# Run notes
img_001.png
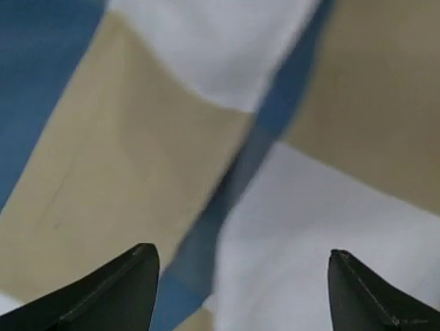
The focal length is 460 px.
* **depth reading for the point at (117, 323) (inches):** 4.3
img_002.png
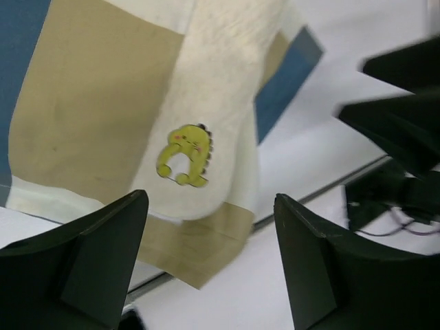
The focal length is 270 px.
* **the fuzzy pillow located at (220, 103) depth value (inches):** 10.1
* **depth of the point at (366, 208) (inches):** 21.1
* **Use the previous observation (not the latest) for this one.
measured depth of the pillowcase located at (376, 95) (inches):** 9.7
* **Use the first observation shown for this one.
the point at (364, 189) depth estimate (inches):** 10.4
